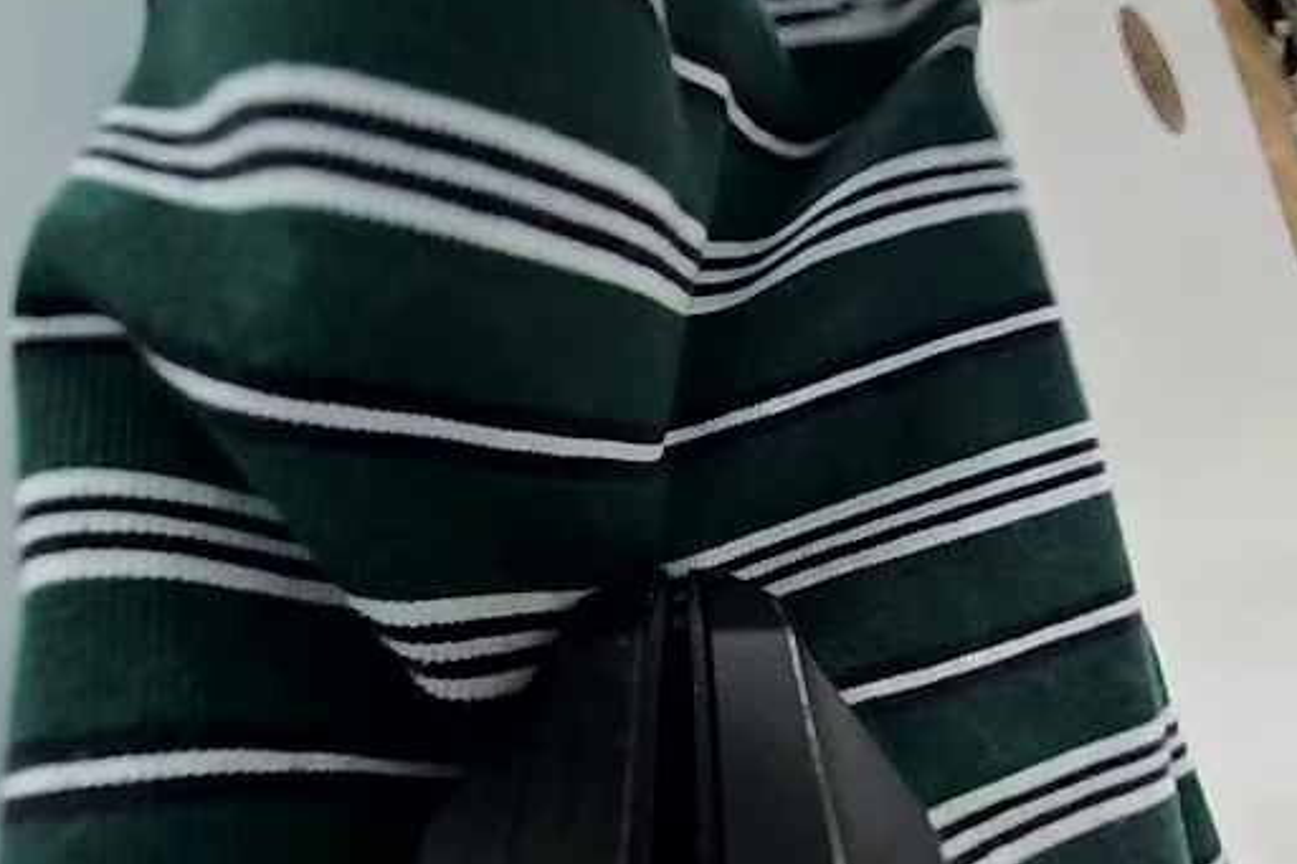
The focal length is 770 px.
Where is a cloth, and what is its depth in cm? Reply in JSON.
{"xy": [510, 252], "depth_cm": 7.4}
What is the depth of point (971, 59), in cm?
12.6
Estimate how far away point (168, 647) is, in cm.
7.0
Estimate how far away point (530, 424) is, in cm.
7.7
